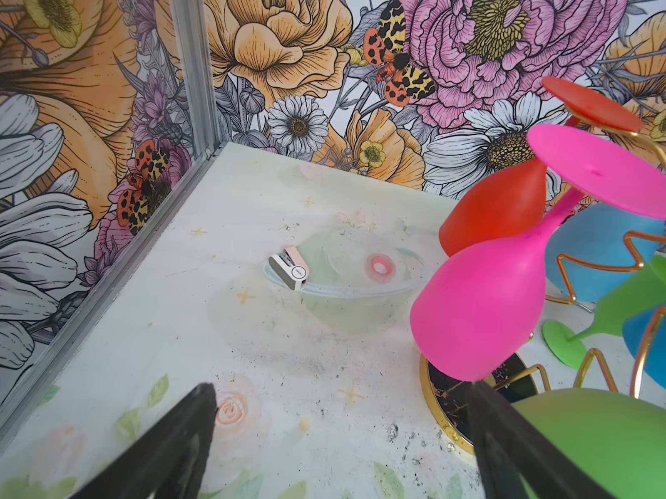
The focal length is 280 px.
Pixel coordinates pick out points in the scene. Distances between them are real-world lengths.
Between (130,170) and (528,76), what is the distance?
0.668 m

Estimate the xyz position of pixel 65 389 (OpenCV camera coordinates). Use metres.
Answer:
(-0.273, 0.134, 0.302)

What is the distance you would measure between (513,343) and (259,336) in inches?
11.21

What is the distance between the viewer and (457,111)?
52.2 centimetres

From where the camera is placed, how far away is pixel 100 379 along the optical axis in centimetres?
31.3

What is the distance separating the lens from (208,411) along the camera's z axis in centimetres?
9.1

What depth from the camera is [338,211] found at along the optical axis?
53.7 cm

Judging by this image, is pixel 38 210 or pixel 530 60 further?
pixel 530 60

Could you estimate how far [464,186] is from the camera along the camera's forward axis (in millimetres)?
633

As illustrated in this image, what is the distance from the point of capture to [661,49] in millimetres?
416

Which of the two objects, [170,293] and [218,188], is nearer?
[170,293]

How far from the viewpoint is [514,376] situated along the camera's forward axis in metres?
0.368

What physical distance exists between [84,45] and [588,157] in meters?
0.478

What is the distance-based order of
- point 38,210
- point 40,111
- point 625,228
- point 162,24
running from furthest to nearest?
point 162,24, point 38,210, point 40,111, point 625,228

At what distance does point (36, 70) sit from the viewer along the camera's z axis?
0.909 feet

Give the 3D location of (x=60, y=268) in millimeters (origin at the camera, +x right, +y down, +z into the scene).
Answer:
(-331, 22, 356)

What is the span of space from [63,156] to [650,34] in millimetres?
825

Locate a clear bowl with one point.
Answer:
[355, 302]
